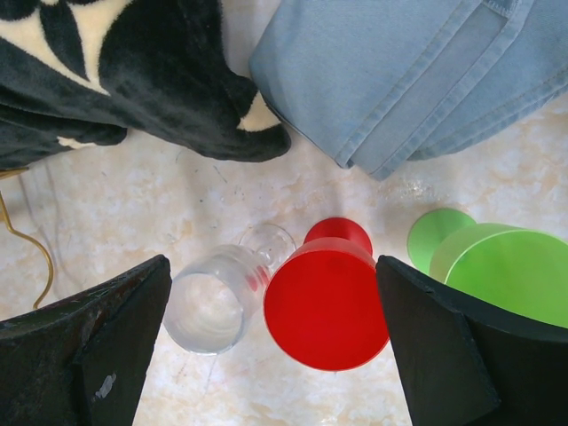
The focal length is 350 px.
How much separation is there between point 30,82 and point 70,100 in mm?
30

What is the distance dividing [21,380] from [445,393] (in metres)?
0.096

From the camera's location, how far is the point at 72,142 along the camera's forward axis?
0.367 metres

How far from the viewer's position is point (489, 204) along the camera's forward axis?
1.144 ft

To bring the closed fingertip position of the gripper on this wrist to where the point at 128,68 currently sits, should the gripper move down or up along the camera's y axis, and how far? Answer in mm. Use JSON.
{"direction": "up", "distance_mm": 131}

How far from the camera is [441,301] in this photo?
0.308 ft

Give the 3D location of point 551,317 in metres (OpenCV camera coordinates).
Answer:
(0.172, 0.065, 0.221)

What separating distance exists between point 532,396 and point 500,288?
0.248m

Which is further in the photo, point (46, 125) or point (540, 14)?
point (46, 125)

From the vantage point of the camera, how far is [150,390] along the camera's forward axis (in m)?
0.449

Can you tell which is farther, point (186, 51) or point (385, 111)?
point (385, 111)

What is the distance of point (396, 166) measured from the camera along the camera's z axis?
323 mm

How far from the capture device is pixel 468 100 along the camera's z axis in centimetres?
30.4

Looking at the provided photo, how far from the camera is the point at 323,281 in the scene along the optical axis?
0.719 feet

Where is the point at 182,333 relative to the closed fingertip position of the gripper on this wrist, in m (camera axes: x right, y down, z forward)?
(-0.063, 0.057, 0.079)

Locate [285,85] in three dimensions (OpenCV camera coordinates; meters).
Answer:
(0.001, -0.127, 0.339)

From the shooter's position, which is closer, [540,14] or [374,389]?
[540,14]

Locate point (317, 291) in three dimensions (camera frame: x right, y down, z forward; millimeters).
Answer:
(21, 48, 221)

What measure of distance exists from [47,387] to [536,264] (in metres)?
0.276

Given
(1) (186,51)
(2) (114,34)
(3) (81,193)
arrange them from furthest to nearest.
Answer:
(3) (81,193)
(1) (186,51)
(2) (114,34)

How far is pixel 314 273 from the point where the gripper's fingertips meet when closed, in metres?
0.076

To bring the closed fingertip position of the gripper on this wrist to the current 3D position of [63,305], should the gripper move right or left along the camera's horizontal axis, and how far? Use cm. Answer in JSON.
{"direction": "left", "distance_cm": 5.4}

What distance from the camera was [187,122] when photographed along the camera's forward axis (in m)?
0.308

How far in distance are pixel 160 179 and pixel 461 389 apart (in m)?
0.391

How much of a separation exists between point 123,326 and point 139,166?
35.1 cm

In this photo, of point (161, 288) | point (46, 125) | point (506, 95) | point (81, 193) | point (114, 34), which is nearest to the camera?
point (161, 288)

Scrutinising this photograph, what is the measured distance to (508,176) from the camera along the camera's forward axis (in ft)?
1.124
